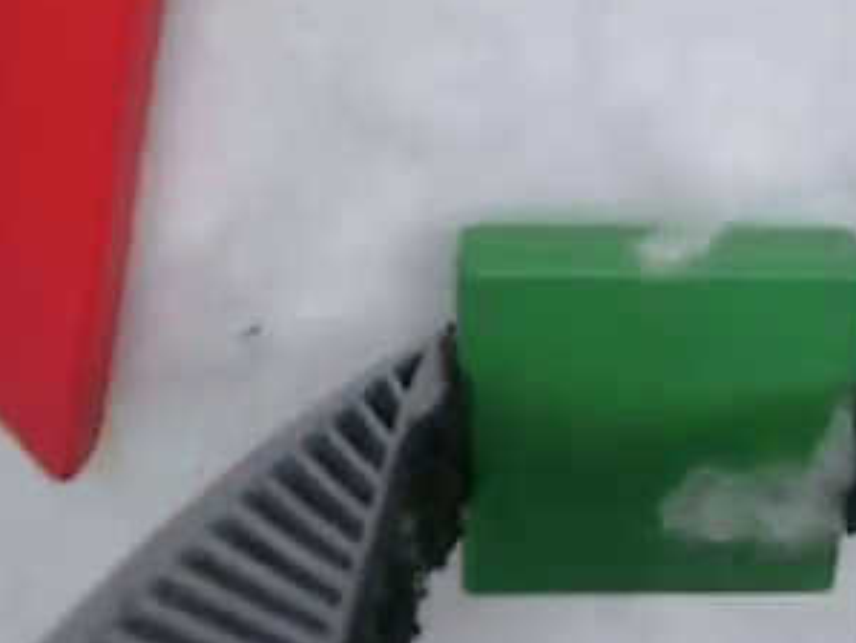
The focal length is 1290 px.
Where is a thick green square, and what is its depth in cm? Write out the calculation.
Pixel: (664, 383)
Edges: (469, 409), (848, 409)
Span in pixels = 848 - 469 = 379 px
Actual span ≈ 3.2 cm
Distance = focal length * actual span / span in pixels = 1290 * 3.2 / 379 = 10.9 cm
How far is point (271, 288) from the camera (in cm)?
11.8
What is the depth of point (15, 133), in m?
0.10
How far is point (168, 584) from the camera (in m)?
0.09
